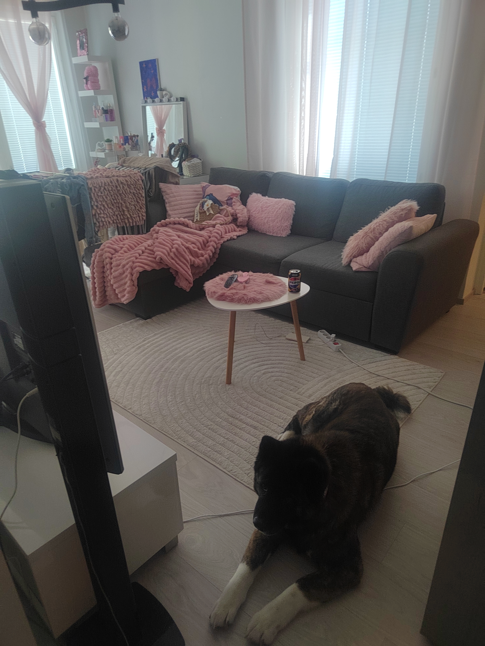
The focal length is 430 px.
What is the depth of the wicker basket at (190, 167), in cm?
426.4
